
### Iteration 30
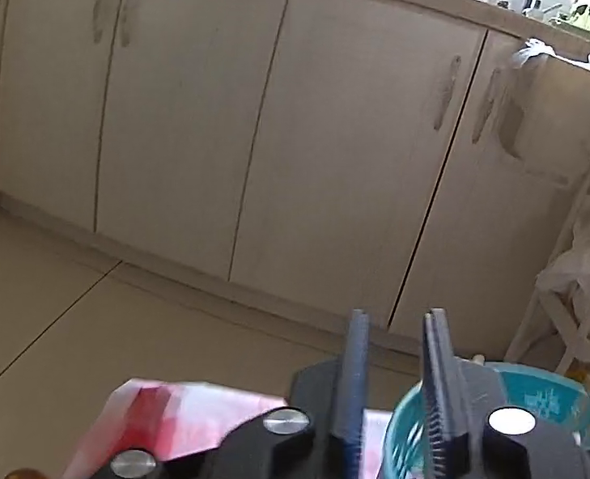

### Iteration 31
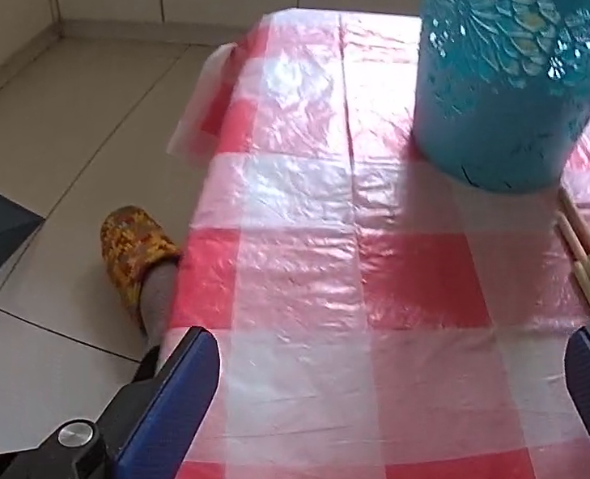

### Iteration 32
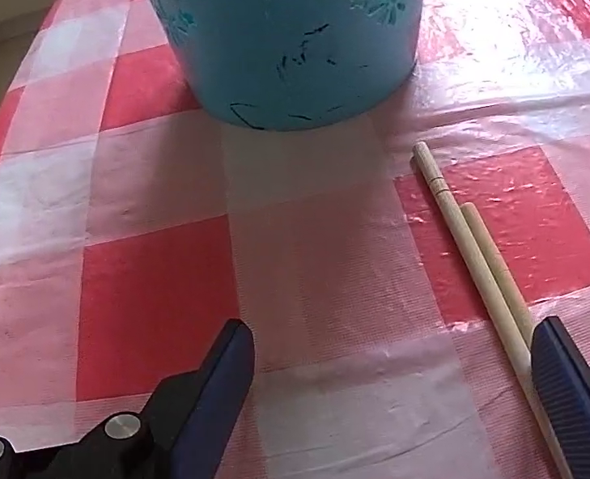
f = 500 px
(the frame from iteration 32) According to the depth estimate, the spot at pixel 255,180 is 17 cm from the camera.
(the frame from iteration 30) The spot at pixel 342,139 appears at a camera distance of 94 cm.
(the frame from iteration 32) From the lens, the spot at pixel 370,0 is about 14 cm away.
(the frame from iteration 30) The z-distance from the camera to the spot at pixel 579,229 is 77 cm.
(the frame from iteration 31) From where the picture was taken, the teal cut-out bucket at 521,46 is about 19 cm away.
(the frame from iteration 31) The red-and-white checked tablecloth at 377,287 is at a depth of 22 cm.
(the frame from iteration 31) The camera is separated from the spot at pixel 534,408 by 17 cm.
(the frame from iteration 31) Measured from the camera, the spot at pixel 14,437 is 58 cm away.
